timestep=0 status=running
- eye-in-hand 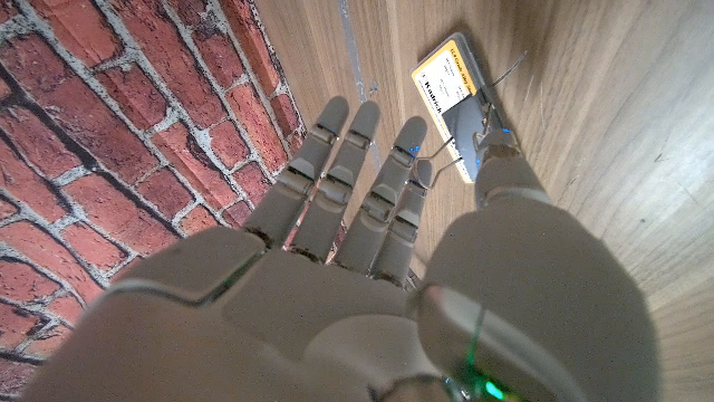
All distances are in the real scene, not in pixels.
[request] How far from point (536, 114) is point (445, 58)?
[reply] Approx. 85 millimetres.
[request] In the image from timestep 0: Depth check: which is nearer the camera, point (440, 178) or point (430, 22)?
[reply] Point (430, 22).
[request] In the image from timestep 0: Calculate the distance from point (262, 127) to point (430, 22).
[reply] Approx. 412 millimetres.
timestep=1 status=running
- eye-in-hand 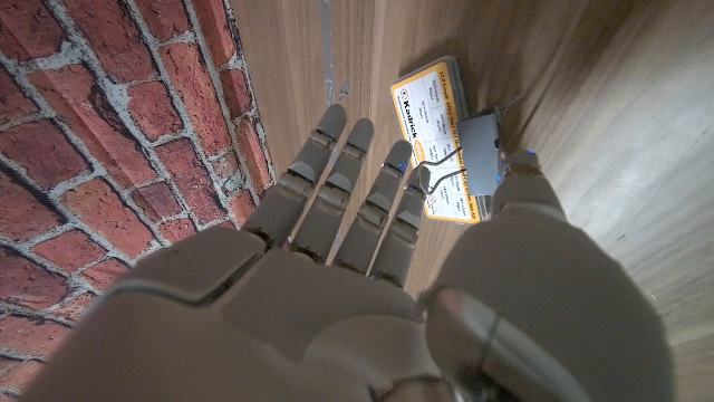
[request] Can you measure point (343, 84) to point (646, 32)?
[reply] Approx. 241 millimetres.
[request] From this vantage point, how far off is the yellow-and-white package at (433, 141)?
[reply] Approx. 213 millimetres.
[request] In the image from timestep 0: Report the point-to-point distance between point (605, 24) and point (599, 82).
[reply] Approx. 30 millimetres.
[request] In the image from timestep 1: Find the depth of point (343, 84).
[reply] Approx. 291 millimetres.
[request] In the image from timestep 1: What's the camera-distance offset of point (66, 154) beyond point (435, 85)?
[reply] Approx. 157 millimetres.
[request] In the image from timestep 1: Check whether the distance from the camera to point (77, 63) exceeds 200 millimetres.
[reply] Yes.
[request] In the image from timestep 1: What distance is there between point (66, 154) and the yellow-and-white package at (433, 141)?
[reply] Approx. 492 millimetres.
